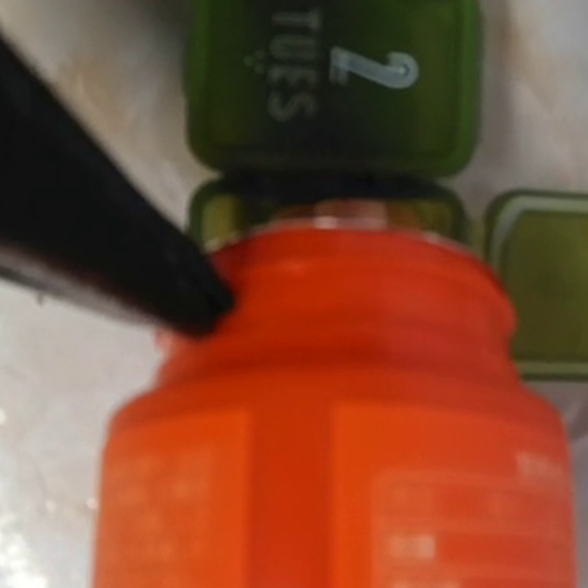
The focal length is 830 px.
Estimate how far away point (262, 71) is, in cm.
10.9
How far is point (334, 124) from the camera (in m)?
0.111
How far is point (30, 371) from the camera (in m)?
0.137
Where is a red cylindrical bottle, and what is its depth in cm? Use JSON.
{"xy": [337, 531], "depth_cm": 6.6}
